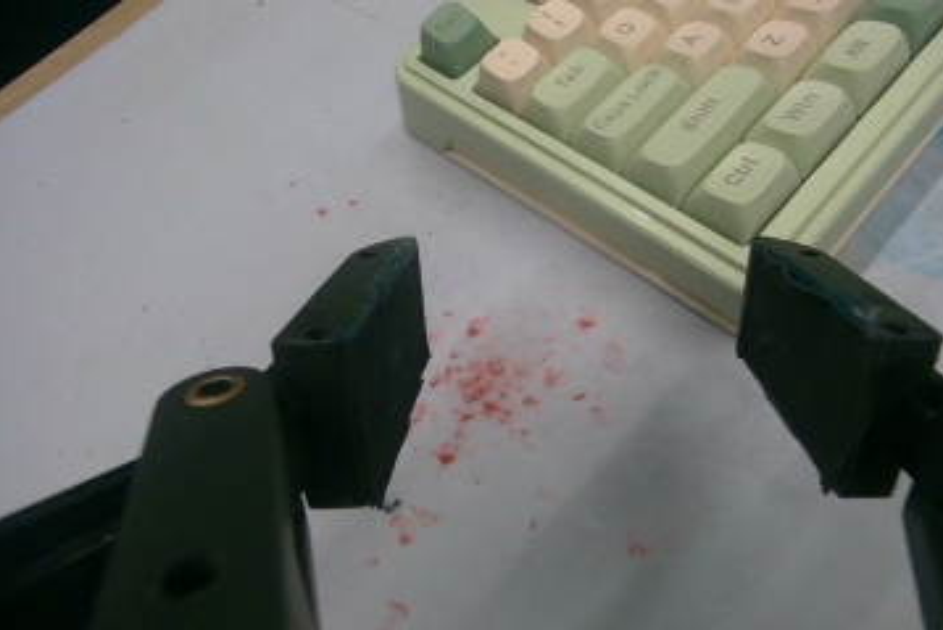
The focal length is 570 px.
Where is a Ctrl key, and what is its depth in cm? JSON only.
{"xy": [752, 180], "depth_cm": 12.9}
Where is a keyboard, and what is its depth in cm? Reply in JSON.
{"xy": [691, 125], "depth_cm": 13.9}
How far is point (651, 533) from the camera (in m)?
0.125
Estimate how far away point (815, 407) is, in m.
0.087
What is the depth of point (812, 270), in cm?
9.0
